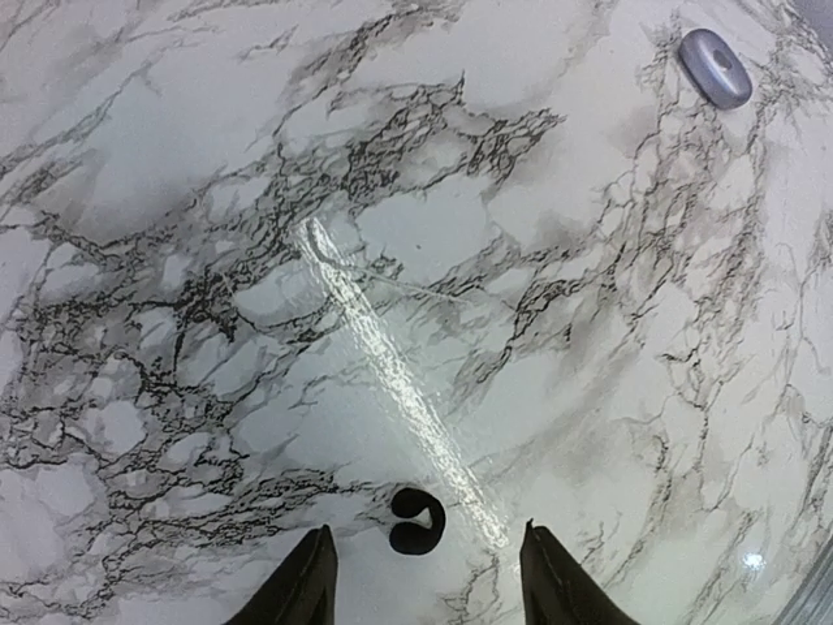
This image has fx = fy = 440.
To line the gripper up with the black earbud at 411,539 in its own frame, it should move 0.6 centimeters left and 6.3 centimeters down.
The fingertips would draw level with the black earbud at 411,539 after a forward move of 5.1 centimeters.
